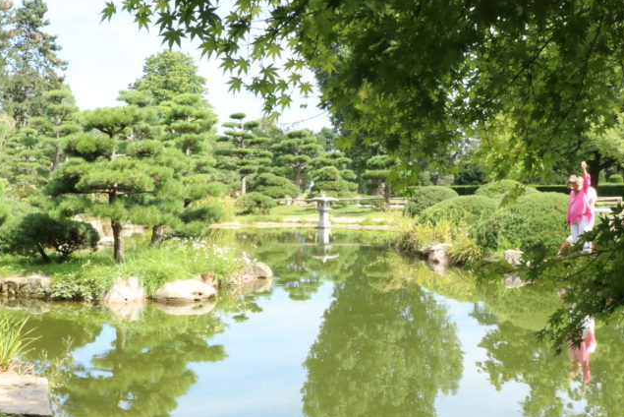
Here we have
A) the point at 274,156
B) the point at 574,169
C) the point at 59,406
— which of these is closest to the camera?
the point at 59,406

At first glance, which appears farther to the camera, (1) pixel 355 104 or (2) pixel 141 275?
(2) pixel 141 275

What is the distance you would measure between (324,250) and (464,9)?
14868mm

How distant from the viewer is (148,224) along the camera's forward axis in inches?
445

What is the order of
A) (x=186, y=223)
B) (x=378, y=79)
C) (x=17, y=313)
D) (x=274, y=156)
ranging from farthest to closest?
(x=274, y=156) → (x=186, y=223) → (x=17, y=313) → (x=378, y=79)

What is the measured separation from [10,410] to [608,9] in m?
4.08

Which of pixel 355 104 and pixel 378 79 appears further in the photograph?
pixel 355 104

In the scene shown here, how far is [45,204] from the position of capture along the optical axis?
10.6 metres

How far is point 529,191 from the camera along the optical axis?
45.6ft

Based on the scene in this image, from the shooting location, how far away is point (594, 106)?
2.96 metres

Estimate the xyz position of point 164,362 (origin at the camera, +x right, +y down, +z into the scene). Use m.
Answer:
(-1.45, 1.52, 6.36)

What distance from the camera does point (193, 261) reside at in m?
10.8

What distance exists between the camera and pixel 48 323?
8.10m

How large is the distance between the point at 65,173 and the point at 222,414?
657cm

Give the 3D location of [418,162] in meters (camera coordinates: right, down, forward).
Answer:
(0.56, -0.24, 3.38)

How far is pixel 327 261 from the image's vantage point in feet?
47.8

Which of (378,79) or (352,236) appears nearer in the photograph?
(378,79)

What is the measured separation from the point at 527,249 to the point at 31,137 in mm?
23193

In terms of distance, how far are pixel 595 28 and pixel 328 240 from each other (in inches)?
652

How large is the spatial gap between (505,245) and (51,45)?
129ft

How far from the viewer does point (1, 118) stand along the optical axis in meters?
32.0

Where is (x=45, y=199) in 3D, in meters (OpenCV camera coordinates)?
(-4.41, -0.16, 10.70)

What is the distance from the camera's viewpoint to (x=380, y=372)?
19.9 feet
